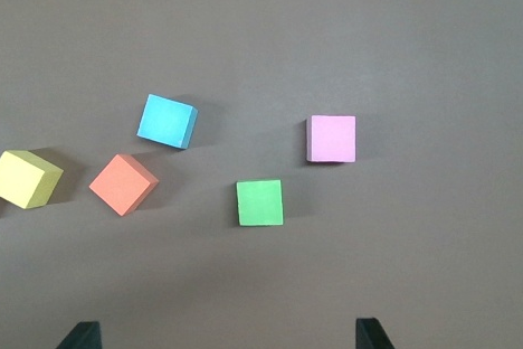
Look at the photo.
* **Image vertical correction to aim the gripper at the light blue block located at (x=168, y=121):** up
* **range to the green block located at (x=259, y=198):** 58 cm
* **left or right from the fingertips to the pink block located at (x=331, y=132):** right
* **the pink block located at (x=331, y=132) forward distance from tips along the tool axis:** 42 cm
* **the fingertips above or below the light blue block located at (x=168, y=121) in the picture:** below
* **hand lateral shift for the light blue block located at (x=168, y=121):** left: 11 cm
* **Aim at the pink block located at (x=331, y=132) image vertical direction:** up
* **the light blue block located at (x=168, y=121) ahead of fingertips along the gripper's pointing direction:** 43 cm
